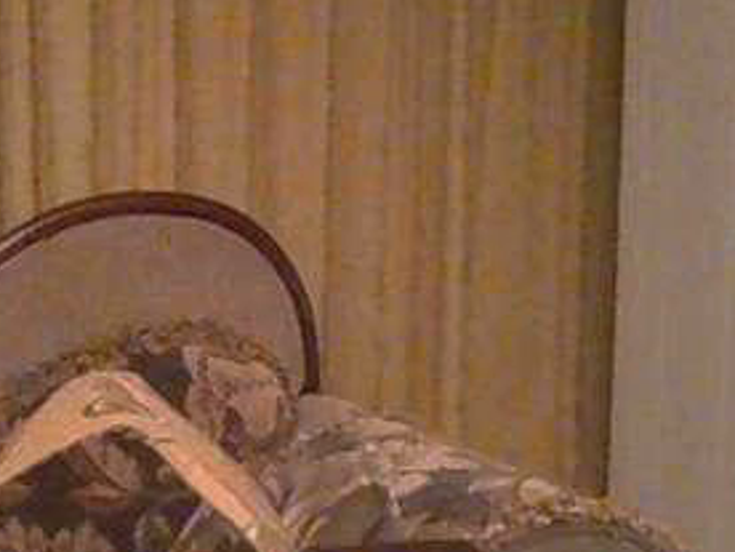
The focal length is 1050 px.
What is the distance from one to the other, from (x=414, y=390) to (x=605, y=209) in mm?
666

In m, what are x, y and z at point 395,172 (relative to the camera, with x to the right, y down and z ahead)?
(0.060, -0.245, 2.531)

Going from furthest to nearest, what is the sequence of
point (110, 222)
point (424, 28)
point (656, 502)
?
point (424, 28)
point (656, 502)
point (110, 222)

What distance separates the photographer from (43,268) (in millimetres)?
1701

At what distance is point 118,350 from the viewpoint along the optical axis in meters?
1.514

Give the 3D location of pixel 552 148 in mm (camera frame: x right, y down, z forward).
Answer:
(451, -314, 2686)

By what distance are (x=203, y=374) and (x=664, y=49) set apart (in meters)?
1.189

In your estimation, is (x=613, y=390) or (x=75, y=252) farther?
(x=613, y=390)

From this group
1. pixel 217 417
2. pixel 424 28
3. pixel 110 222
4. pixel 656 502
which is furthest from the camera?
pixel 424 28

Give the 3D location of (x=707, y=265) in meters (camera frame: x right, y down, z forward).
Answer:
(0.623, -0.016, 2.020)

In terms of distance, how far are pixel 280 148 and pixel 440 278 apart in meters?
0.508

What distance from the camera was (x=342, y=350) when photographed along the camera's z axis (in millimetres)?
2518

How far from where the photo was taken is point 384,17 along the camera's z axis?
2509 millimetres

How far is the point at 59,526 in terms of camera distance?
1427mm

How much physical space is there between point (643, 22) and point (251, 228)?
94.2cm

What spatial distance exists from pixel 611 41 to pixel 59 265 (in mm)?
1599

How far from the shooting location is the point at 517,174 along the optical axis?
2655 millimetres

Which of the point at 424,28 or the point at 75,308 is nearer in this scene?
the point at 75,308

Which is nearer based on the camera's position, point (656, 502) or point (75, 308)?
point (75, 308)

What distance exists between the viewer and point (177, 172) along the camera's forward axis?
2338 millimetres

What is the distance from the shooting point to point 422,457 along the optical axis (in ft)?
4.468

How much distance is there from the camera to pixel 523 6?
2642 millimetres

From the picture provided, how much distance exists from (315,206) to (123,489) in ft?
3.639
